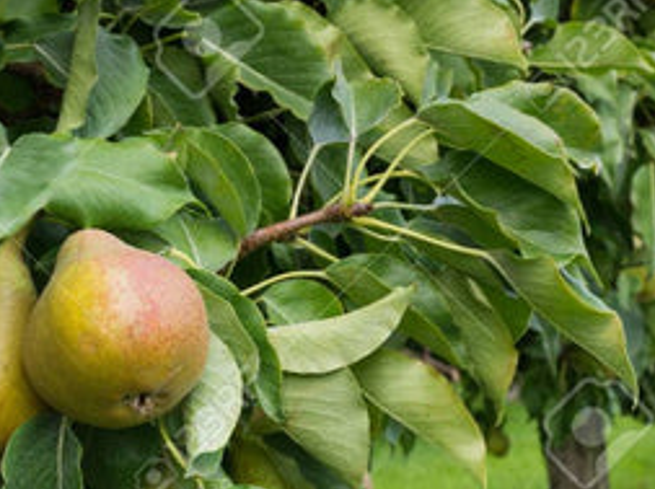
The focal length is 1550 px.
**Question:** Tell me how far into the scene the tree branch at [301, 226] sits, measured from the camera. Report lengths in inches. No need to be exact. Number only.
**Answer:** 30

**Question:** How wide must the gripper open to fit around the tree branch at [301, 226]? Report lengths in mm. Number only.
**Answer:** 8

